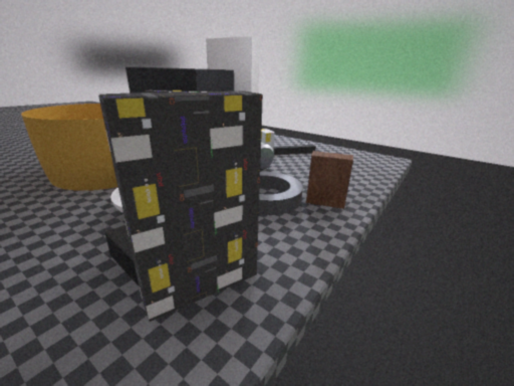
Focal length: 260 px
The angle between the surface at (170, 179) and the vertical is 0°.
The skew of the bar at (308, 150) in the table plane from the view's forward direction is 74°.
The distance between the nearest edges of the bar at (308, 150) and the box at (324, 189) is 9.1 in.
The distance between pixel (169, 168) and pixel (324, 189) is 10.7 in.
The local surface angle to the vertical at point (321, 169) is 0°.
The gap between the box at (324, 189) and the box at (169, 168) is 6.6 in.
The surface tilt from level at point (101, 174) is 83°.
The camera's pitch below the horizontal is 25°.
